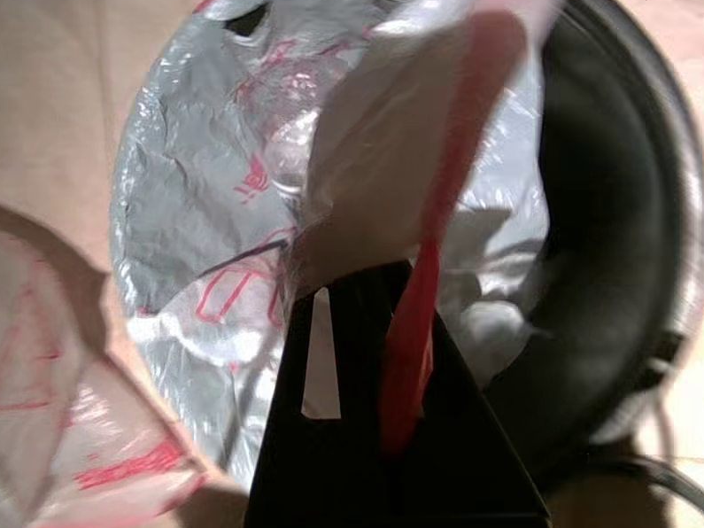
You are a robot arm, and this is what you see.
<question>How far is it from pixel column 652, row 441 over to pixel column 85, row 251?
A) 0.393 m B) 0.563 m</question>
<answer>B</answer>
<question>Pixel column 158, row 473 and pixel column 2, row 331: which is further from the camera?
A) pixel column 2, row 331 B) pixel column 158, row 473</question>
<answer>B</answer>
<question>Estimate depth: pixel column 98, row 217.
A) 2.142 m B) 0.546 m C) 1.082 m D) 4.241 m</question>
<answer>B</answer>
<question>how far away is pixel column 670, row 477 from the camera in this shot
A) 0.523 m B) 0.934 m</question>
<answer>A</answer>
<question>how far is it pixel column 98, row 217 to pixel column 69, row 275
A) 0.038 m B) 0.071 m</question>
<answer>B</answer>
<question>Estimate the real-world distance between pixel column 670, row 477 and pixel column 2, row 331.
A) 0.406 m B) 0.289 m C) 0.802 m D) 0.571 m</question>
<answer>D</answer>
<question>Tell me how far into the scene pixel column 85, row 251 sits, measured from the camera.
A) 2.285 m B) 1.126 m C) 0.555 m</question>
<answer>C</answer>
